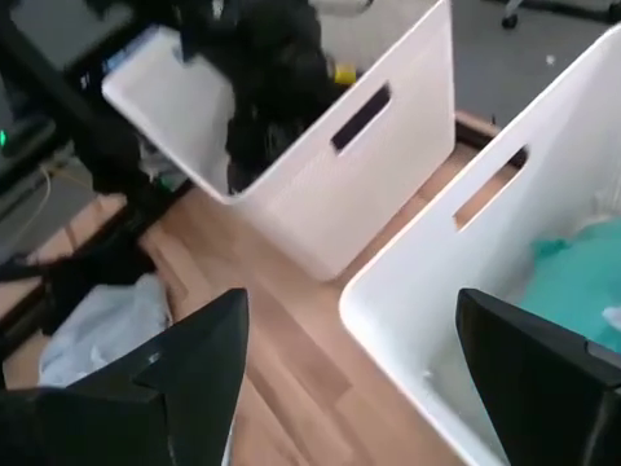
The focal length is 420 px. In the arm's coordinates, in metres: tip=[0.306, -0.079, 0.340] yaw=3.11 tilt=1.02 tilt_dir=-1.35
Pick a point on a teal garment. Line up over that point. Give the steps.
Teal garment: at (586, 264)
Spot straight below the gripper: (447, 417)
Offset right in the picture ≈ 0.113 m
Offset up in the picture ≈ 0.121 m
Picture right, in the arm's axes = (cos(yaw), sin(yaw)) = (cos(3.11), sin(3.11)) = (-1.000, 0.032)
Picture up, in the arm's axes = (-sin(yaw), cos(yaw)) = (-0.032, -1.000)
Move = offset right × picture right + offset up × picture up = 0.113 × (-1.000, 0.032) + 0.121 × (-0.032, -1.000) = (-0.117, -0.117) m
Goal = tip + move = (0.306, -0.079) + (-0.117, -0.117) = (0.189, -0.196) m
Distance to move = √((-0.117)² + (-0.117)²) = 0.165 m
Lined up already (within 0.02 m)? 0.165 ≥ 0.02, so no
